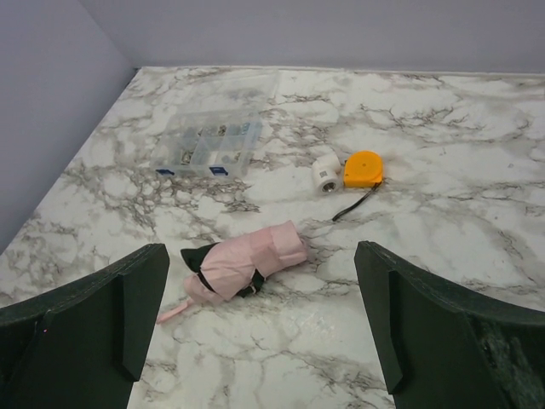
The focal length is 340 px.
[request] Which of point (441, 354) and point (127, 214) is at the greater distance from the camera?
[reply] Point (127, 214), I'd say.
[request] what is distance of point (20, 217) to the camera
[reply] Its depth is about 30.5 inches.
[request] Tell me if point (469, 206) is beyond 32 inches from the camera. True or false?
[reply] false
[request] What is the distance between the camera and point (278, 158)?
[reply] The camera is 23.4 inches from point (278, 158).
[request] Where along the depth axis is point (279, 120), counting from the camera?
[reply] Roughly 25.3 inches.
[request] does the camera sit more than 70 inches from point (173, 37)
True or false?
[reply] false
